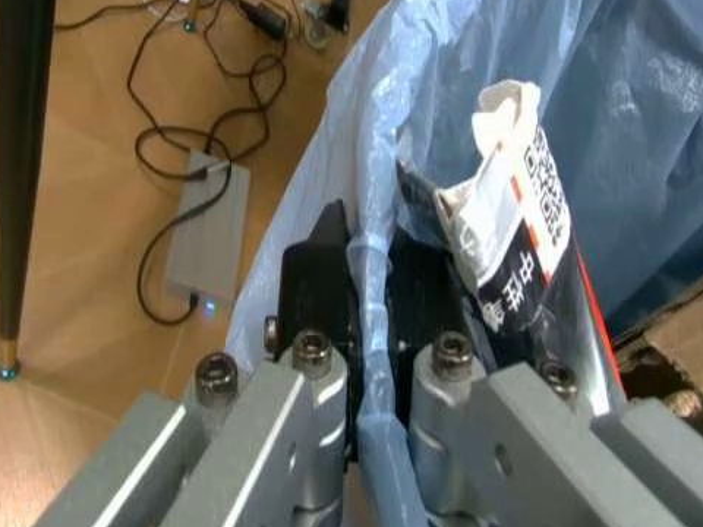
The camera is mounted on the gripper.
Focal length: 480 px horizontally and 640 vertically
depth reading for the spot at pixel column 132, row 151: 987 millimeters
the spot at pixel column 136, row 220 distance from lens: 928 millimeters
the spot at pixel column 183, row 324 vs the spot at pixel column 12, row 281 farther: The spot at pixel column 183, row 324
